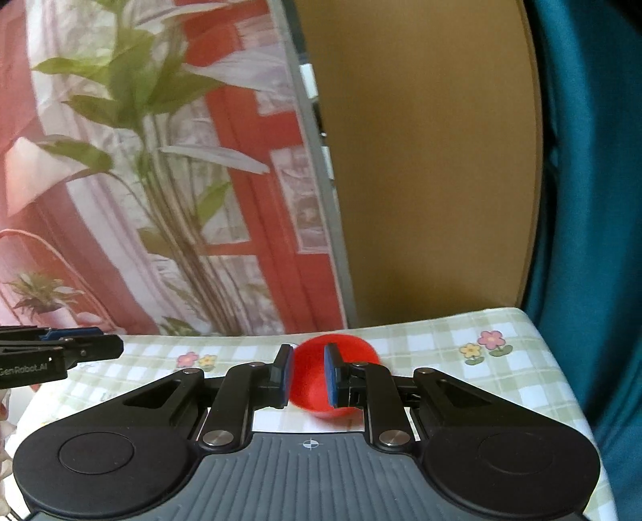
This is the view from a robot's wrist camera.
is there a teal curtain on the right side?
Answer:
yes, a teal curtain hangs along the right side.
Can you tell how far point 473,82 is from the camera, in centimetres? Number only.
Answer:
26
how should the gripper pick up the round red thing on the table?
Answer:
close the fingers gently on its rim and keep it level as you lift.
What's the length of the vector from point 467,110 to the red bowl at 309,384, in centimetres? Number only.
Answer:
39
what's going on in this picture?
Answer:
a black gripper is reaching toward a red bowl on a checkered tablecloth, with a plant-patterned panel, a tan board and a teal curtain behind it.
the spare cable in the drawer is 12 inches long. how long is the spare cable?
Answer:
12 inches
